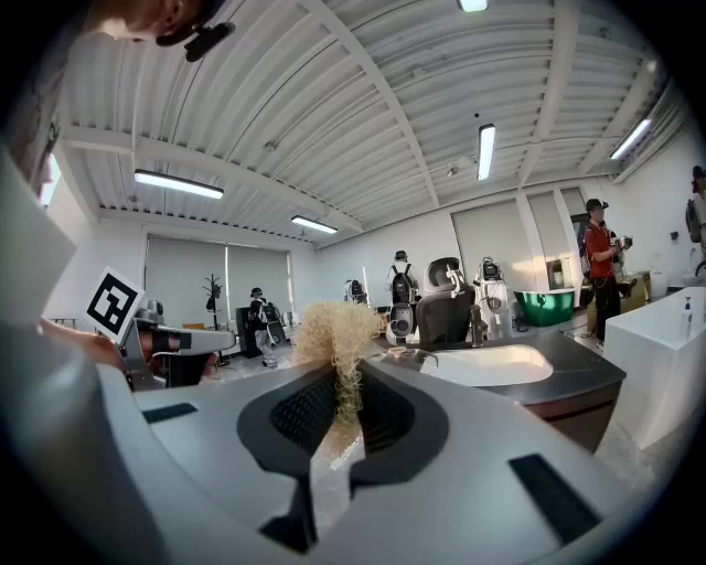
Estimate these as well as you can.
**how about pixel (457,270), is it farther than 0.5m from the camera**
Yes.

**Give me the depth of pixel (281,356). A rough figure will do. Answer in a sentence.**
Pixel (281,356) sits 3.0m from the camera.

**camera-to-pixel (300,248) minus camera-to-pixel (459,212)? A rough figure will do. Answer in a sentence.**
In this image, pixel (300,248) is behind pixel (459,212) by roughly 1.6m.

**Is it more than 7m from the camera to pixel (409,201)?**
No.

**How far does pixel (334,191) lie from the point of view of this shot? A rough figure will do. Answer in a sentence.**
Relative to the camera, pixel (334,191) sits at a depth of 2.8m.

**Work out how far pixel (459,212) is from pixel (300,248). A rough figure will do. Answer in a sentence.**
Pixel (459,212) and pixel (300,248) sit about 4.3m from each other.

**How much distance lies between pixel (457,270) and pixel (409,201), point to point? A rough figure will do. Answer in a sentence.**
From pixel (457,270) to pixel (409,201) it is 3.1m.

